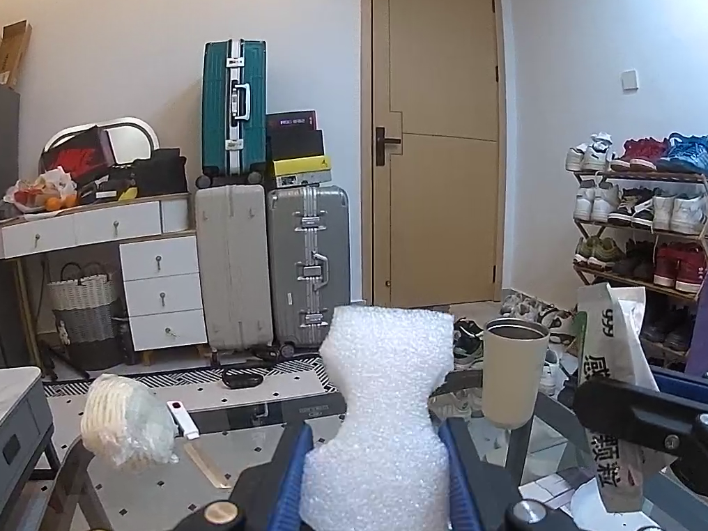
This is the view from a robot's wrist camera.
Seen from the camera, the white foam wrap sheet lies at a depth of 10.4cm.
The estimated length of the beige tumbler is 13.9cm.
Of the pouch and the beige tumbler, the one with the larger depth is the beige tumbler.
